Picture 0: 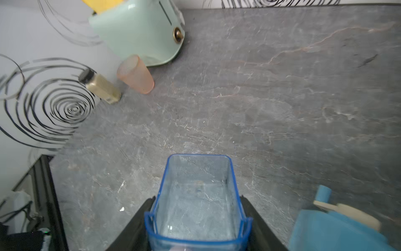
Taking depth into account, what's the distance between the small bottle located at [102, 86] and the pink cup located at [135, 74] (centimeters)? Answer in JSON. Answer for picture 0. {"result_cm": 13.2}
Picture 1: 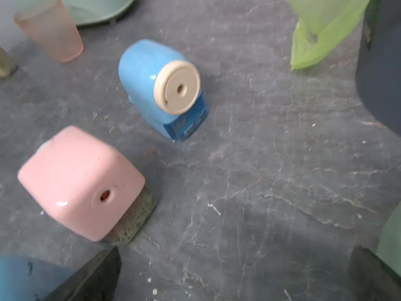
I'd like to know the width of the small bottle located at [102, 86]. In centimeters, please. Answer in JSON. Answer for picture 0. {"result_cm": 5.3}
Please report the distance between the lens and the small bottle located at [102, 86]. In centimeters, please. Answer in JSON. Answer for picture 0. {"result_cm": 40.6}
